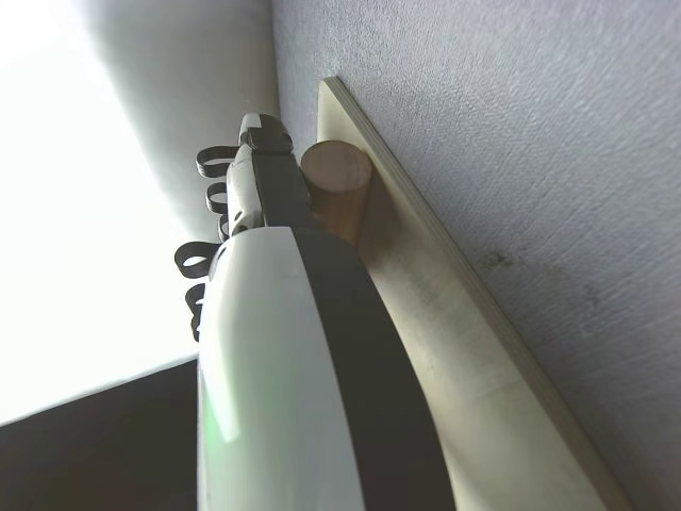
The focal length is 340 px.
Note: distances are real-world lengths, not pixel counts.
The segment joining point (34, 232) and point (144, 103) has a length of 155 millimetres.
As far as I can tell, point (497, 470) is 123 millimetres from the camera.
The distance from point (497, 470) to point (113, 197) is 317 millimetres.
